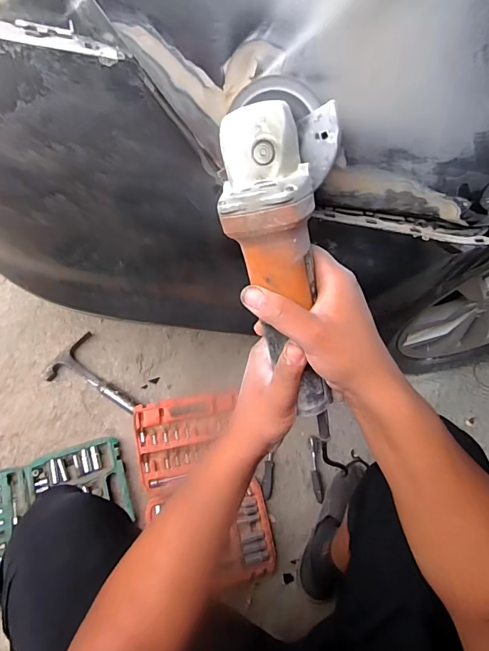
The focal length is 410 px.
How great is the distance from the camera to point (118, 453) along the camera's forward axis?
906 mm

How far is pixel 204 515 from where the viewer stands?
1.225 feet

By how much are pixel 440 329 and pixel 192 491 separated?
0.704m

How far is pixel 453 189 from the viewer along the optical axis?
45.1cm

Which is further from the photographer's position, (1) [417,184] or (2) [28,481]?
(2) [28,481]

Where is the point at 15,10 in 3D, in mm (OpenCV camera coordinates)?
(-189, -260, 335)

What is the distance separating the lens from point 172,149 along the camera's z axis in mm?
384

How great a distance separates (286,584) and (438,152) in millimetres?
841

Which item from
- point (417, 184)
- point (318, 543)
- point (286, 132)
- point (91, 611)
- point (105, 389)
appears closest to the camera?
point (286, 132)

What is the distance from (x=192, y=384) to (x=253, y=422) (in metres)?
0.653

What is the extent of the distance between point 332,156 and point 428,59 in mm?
121

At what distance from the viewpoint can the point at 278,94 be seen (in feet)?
1.126

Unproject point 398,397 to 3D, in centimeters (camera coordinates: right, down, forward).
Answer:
(12.8, 6.0, 33.8)

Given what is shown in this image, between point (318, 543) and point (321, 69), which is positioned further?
point (318, 543)

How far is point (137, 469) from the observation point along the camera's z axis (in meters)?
0.887

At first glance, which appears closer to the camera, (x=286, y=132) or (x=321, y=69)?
(x=286, y=132)

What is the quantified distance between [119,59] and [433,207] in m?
0.360

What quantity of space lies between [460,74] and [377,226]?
157 mm

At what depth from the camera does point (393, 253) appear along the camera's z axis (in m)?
0.500

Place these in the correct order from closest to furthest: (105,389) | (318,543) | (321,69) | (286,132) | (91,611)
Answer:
1. (286,132)
2. (321,69)
3. (91,611)
4. (318,543)
5. (105,389)

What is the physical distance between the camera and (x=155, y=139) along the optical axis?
377 millimetres

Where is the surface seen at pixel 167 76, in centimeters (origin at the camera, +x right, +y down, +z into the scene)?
(-6.4, -20.9, 34.2)

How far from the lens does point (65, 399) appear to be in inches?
37.58
